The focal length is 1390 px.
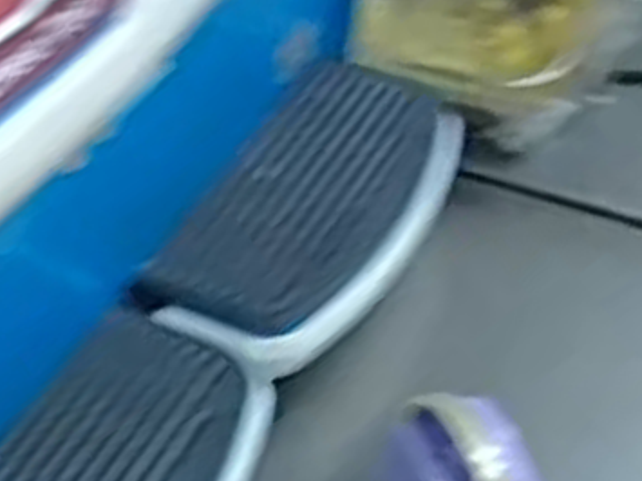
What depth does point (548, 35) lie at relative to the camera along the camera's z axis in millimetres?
1136

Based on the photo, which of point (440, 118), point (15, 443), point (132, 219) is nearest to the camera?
point (15, 443)

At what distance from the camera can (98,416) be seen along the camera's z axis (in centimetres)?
72.5

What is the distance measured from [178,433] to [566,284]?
1.190ft

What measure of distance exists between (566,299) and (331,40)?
24.0 cm

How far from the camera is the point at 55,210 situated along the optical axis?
812 millimetres

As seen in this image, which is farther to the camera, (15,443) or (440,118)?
(440,118)

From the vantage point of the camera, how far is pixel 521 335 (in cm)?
99.1

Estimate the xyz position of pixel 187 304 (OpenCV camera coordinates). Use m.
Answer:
(-0.076, 0.037, 0.792)

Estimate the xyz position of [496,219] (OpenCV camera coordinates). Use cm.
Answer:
(12.4, -1.4, 100.6)

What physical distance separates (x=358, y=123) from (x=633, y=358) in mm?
244

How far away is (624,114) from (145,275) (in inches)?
17.20

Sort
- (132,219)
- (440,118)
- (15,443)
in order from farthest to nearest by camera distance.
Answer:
1. (440,118)
2. (132,219)
3. (15,443)

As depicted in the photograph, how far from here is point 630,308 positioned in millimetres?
954

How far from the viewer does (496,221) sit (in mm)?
1006

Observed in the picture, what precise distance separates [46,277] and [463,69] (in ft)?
1.253

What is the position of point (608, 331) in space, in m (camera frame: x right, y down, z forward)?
(0.193, 0.062, 0.956)

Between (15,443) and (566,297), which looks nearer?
(15,443)

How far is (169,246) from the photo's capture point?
2.694 feet

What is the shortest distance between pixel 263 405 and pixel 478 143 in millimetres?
324

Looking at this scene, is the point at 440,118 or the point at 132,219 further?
the point at 440,118

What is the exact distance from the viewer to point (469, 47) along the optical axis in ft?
3.528

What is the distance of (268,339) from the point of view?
0.789 meters
